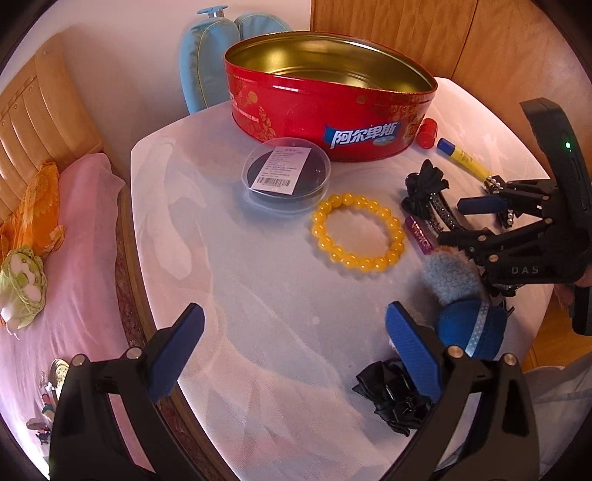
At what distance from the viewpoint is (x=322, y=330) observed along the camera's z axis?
0.150m

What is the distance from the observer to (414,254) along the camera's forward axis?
176 mm

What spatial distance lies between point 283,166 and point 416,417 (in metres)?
0.219

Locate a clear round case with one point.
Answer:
[285, 174]

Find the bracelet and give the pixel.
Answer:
(357, 233)

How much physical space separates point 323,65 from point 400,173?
0.274 metres

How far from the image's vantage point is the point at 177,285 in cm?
16.2

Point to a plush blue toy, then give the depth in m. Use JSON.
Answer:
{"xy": [466, 326], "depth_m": 0.108}

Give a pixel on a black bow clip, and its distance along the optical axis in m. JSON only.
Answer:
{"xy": [392, 396], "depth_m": 0.112}

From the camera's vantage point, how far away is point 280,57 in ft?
0.951

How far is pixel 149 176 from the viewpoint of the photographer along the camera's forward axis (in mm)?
214

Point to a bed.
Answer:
[74, 259]

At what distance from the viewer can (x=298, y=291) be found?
0.532 ft

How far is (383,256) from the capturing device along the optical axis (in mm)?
169

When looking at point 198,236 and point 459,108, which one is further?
point 459,108

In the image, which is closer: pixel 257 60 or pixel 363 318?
pixel 363 318

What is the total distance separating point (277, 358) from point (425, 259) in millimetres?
132

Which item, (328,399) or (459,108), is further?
(459,108)

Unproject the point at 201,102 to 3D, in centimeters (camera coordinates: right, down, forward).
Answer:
(-26.0, -39.2, 50.9)

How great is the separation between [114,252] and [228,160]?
585mm

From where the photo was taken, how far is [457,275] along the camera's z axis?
5.16 inches

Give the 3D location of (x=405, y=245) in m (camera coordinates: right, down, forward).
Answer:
(0.096, 0.002, 0.179)
